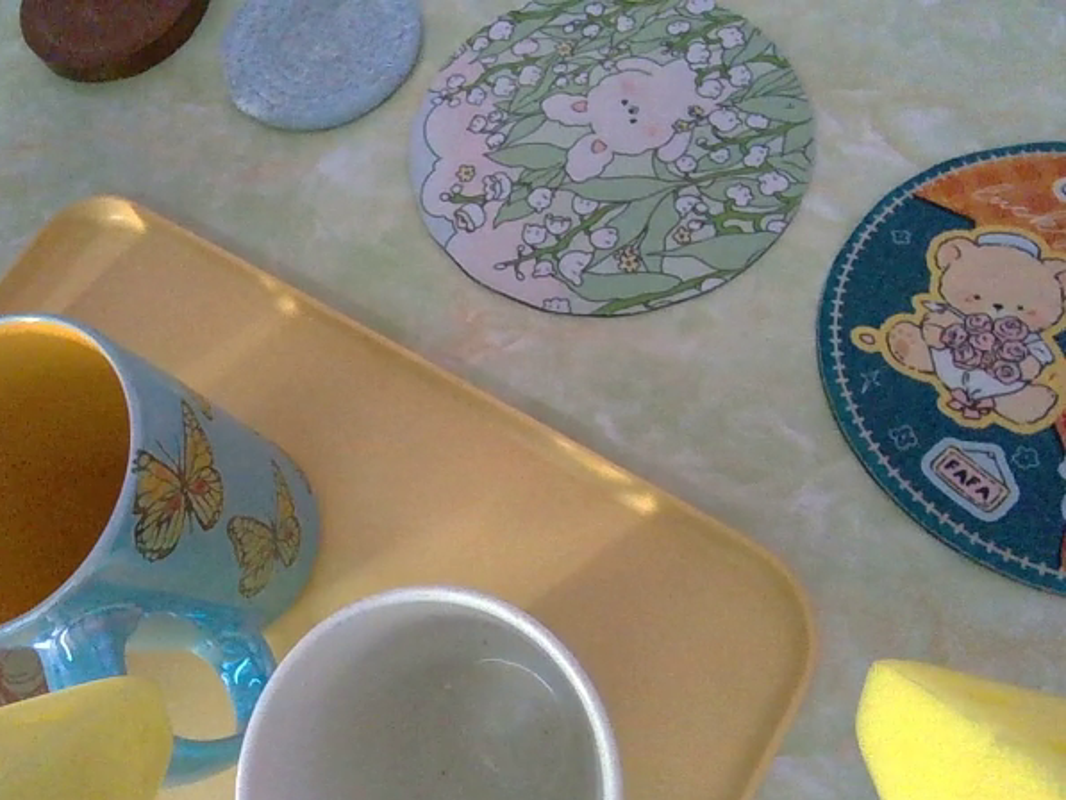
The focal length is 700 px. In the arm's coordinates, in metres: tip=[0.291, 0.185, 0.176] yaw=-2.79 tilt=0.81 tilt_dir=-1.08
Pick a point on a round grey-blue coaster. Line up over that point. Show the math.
Round grey-blue coaster: at (309, 63)
Spot straight below the gripper: (581, 698)
Error right in the picture ≈ -0.118 m
Error up in the picture ≈ 0.301 m
Picture right, in the arm's axes = (cos(yaw), sin(yaw)) = (cos(-2.79), sin(-2.79)) = (-0.939, -0.344)
Picture up, in the arm's axes = (-sin(yaw), cos(yaw)) = (0.344, -0.939)
Move = error right × picture right + error up × picture up = -0.118 × (-0.939, -0.344) + 0.301 × (0.344, -0.939) = (0.214, -0.242) m
New position = tip + move = (0.291, 0.185) + (0.214, -0.242) = (0.505, -0.057) m
Distance to move = √(0.214² + (-0.242)²) = 0.323 m
Already lined up (within 0.02 m)? 0.323 ≥ 0.02, so no
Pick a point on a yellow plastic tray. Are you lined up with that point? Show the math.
Yellow plastic tray: at (445, 486)
Spot straight below the gripper: (581, 698)
Error right in the picture ≈ -0.048 m
Error up in the picture ≈ 0.078 m
Picture right, in the arm's axes = (cos(yaw), sin(yaw)) = (cos(-2.79), sin(-2.79)) = (-0.939, -0.344)
Picture up, in the arm's axes = (-sin(yaw), cos(yaw)) = (0.344, -0.939)
Move = error right × picture right + error up × picture up = -0.048 × (-0.939, -0.344) + 0.078 × (0.344, -0.939) = (0.072, -0.057) m
New position = tip + move = (0.291, 0.185) + (0.072, -0.057) = (0.363, 0.128) m
Distance to move = √(0.072² + (-0.057)²) = 0.092 m
Lined up (within 0.02 m)? 0.092 ≥ 0.02, so no
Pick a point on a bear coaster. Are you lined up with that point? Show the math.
Bear coaster: at (941, 338)
Spot straight below the gripper: (581, 698)
Error right in the picture ≈ 0.144 m
Error up in the picture ≈ 0.125 m
Picture right, in the arm's axes = (cos(yaw), sin(yaw)) = (cos(-2.79), sin(-2.79)) = (-0.939, -0.344)
Picture up, in the arm's axes = (-sin(yaw), cos(yaw)) = (0.344, -0.939)
Move = error right × picture right + error up × picture up = 0.144 × (-0.939, -0.344) + 0.125 × (0.344, -0.939) = (-0.092, -0.167) m
New position = tip + move = (0.291, 0.185) + (-0.092, -0.167) = (0.199, 0.018) m
Distance to move = √((-0.092)² + (-0.167)²) = 0.191 m
Lined up (within 0.02 m)? 0.191 ≥ 0.02, so no
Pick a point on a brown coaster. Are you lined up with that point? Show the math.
Brown coaster: at (91, 40)
Spot straight below the gripper: (581, 698)
Error right in the picture ≈ -0.242 m
Error up in the picture ≈ 0.335 m
Picture right, in the arm's axes = (cos(yaw), sin(yaw)) = (cos(-2.79), sin(-2.79)) = (-0.939, -0.344)
Picture up, in the arm's axes = (-sin(yaw), cos(yaw)) = (0.344, -0.939)
Move = error right × picture right + error up × picture up = -0.242 × (-0.939, -0.344) + 0.335 × (0.344, -0.939) = (0.342, -0.231) m
New position = tip + move = (0.291, 0.185) + (0.342, -0.231) = (0.633, -0.046) m
Distance to move = √(0.342² + (-0.231)²) = 0.413 m
Lined up (within 0.02 m)? 0.413 ≥ 0.02, so no
